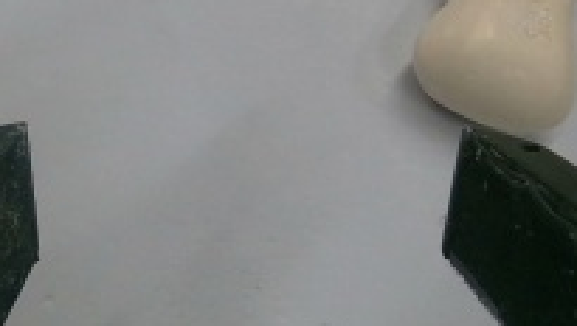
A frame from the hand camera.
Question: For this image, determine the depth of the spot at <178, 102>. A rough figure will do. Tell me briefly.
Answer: The estimated depth of the spot at <178, 102> from the camera is 0.19 meters.

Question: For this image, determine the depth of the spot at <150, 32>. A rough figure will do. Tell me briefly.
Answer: The estimated depth of the spot at <150, 32> from the camera is 0.20 meters.

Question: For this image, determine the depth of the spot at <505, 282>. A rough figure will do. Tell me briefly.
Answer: The estimated depth of the spot at <505, 282> from the camera is 0.10 meters.

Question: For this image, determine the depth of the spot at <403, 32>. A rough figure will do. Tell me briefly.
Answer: The estimated depth of the spot at <403, 32> from the camera is 0.23 meters.

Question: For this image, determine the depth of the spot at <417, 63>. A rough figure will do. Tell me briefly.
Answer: The estimated depth of the spot at <417, 63> from the camera is 0.20 meters.

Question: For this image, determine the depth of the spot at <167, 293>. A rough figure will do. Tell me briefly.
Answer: The estimated depth of the spot at <167, 293> from the camera is 0.16 meters.

